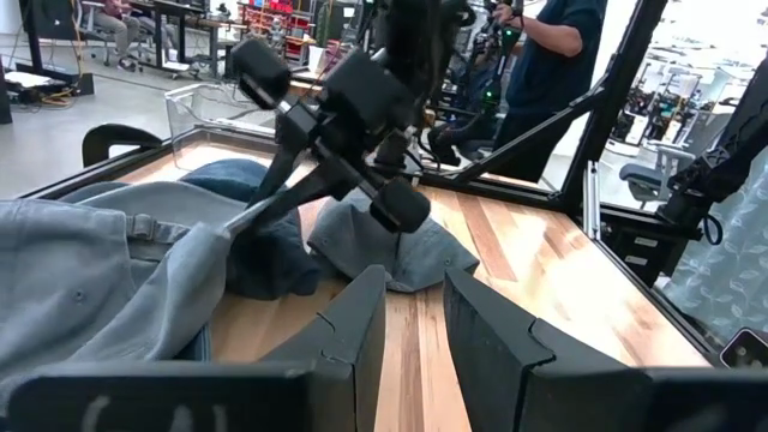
Question: Give the straight-line distance between the grey hat seen at (351, 239) and the tool tip. In mm, please.
Answer: Measured at the fingertips, my distance to the grey hat seen at (351, 239) is 294 mm.

